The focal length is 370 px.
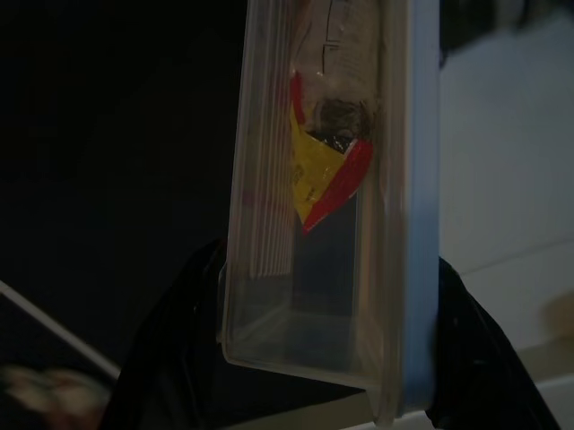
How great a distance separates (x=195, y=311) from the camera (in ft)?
0.261

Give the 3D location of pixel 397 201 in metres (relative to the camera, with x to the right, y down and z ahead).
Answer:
(0.023, -0.002, 0.080)

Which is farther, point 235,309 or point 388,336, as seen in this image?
point 235,309

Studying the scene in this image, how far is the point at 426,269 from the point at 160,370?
57 mm

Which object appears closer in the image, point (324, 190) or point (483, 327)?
point (483, 327)

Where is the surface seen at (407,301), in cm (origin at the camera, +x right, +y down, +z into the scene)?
(2.4, 1.9, 7.6)

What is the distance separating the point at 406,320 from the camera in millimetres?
76

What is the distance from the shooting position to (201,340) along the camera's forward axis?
82 mm

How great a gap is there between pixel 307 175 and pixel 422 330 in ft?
0.238

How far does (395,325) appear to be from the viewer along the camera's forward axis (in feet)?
0.250

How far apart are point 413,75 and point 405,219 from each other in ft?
0.117

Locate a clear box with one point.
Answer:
(323, 206)

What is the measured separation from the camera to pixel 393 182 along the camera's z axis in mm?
81

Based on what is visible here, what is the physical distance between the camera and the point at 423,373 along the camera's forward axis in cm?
7.5

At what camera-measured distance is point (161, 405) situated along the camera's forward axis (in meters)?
0.069

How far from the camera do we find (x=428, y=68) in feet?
0.289
